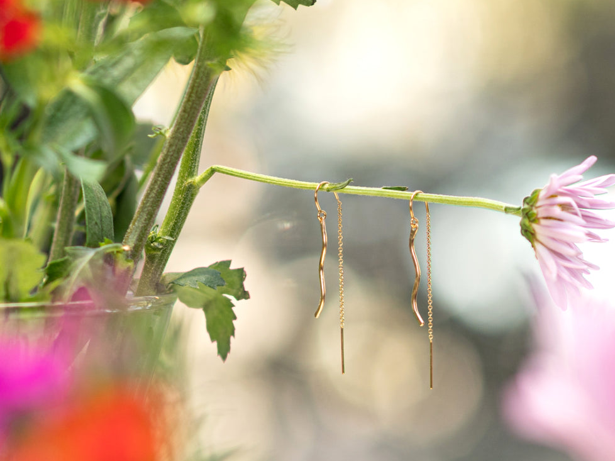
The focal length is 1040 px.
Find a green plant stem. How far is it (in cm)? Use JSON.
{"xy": [362, 190], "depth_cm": 26.4}
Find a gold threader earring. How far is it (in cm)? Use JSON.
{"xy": [417, 278], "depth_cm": 31.3}
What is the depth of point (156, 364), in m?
0.223
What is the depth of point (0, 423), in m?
0.189
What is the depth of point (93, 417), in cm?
18.5
